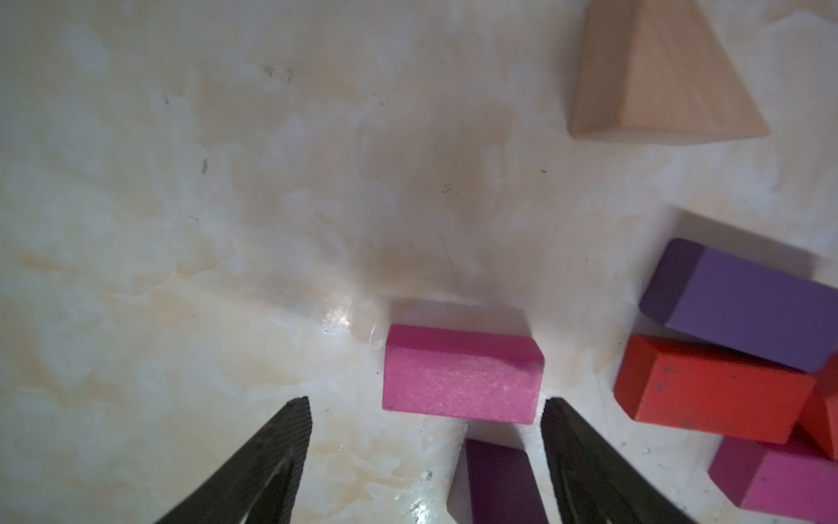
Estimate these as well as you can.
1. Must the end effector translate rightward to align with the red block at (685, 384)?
yes
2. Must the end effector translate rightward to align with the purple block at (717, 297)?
yes
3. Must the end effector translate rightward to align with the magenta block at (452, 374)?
yes
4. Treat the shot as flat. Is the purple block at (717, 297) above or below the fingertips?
above
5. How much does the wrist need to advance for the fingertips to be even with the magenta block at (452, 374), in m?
0.017 meters
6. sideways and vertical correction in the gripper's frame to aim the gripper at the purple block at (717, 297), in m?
right by 0.105 meters; up by 0.028 meters
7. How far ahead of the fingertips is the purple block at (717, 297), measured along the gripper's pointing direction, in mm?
23 millimeters
